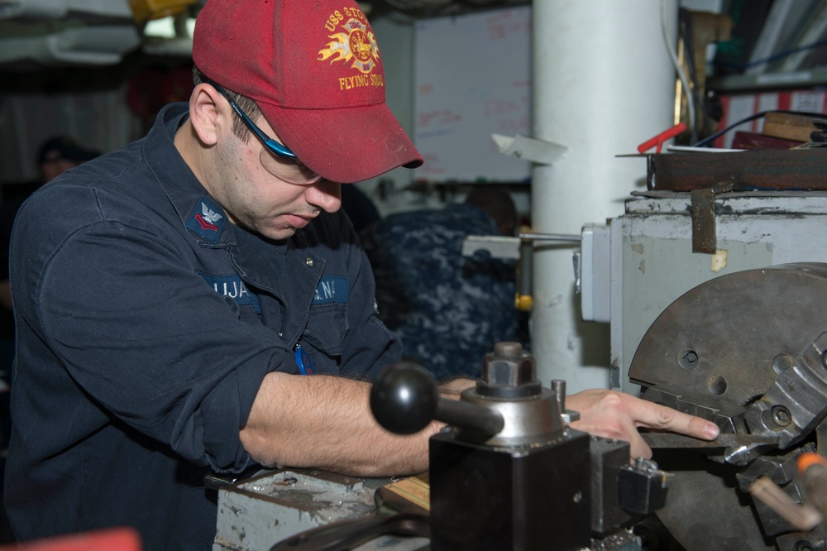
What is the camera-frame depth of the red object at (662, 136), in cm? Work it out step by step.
Opposite edges: (638, 152), (686, 125)
True span across the view ≈ 10.5 cm
Apparent span = sqrt((686 - 638)^2 + (152 - 125)^2) = 55 px
Focal length ≈ 790 px
Depth = focal length * true span / apparent span = 790 * 10.5 / 55 = 150.8 cm
